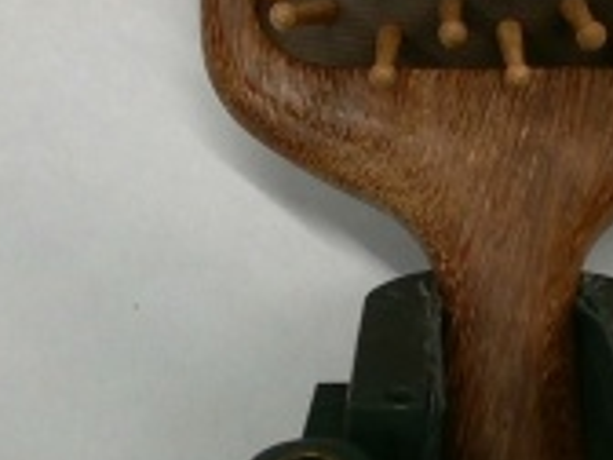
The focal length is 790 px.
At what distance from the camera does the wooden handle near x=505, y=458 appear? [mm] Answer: 84 mm
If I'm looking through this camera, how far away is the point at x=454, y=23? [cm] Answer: 9.0 cm
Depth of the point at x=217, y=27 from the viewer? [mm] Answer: 99 mm
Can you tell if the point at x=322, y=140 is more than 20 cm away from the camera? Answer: no
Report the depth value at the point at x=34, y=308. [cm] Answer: 12.6 cm
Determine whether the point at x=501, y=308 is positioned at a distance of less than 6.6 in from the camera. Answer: yes
